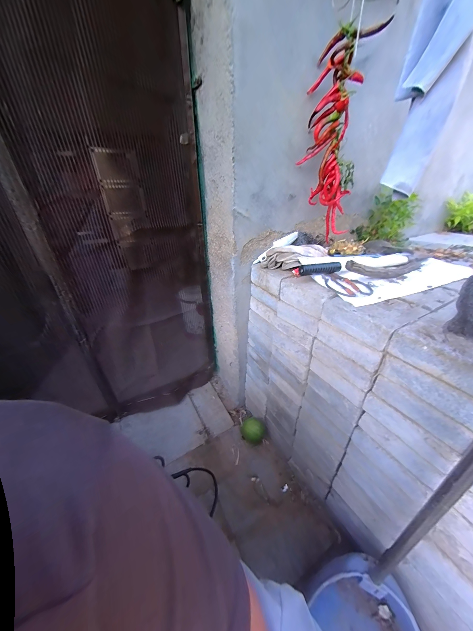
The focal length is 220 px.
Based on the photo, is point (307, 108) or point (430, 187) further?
point (430, 187)

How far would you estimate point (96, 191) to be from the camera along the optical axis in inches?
22.86

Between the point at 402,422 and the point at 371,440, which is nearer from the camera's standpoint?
the point at 402,422

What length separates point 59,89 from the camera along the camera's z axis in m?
0.44

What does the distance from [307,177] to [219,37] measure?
1.236 ft

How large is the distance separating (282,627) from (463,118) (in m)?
1.75

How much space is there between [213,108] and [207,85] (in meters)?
0.06

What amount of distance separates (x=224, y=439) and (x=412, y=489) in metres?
0.64

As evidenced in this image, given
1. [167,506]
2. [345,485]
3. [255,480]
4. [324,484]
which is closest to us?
[167,506]

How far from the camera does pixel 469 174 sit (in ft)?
4.01

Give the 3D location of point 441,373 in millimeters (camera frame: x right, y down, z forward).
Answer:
(319, 90, 336)

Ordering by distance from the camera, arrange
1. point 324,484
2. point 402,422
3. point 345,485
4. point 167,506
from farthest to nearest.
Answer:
1. point 324,484
2. point 345,485
3. point 402,422
4. point 167,506

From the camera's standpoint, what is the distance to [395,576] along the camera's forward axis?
19.09 inches

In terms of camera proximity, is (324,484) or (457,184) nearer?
(324,484)

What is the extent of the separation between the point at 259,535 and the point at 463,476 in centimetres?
62.8

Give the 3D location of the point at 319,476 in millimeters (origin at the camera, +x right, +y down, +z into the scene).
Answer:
(250, 483, 651)

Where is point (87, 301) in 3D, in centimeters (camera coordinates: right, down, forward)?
(-46.5, -4.4, 67.6)

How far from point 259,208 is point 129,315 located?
1.831ft

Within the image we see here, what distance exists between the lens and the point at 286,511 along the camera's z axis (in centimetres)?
67.0

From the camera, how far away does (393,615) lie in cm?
50.1

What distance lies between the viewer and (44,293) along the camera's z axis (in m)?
0.63

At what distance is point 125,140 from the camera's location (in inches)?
78.03

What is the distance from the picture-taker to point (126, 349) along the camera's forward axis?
0.81 meters
